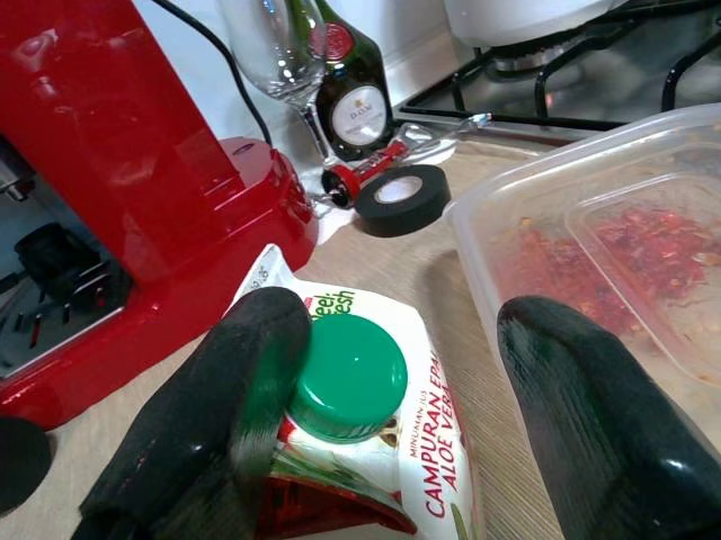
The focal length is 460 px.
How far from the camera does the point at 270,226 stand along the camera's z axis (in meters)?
0.316

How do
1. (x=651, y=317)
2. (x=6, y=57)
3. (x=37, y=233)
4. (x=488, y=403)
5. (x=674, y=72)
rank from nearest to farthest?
(x=651, y=317) < (x=488, y=403) < (x=6, y=57) < (x=674, y=72) < (x=37, y=233)

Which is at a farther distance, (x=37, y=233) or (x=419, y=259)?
(x=37, y=233)

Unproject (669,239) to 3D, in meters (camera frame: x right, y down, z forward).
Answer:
(0.110, -0.013, 0.163)

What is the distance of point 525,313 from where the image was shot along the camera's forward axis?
0.299 ft

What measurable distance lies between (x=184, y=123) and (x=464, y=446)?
0.934ft

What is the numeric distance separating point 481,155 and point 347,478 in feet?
1.083

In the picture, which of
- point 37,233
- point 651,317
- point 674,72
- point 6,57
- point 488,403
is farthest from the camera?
point 37,233

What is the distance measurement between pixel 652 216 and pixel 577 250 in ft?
0.106

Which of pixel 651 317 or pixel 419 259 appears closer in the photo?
pixel 651 317

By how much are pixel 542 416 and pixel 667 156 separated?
0.161 m

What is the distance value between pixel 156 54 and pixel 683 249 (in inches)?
11.96

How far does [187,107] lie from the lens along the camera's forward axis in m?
0.305

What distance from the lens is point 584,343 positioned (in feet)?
0.232

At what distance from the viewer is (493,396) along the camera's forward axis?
188mm

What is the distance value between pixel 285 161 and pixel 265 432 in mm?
318

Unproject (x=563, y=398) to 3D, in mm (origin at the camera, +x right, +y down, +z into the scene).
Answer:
(32, 20, 73)

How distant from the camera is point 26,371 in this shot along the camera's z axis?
29.0 centimetres

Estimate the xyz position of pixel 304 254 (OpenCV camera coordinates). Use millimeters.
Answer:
(-44, -14, 339)

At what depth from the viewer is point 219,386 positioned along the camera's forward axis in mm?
64

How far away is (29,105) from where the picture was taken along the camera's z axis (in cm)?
23.3

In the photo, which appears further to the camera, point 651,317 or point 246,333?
point 651,317

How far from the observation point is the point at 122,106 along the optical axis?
0.831ft
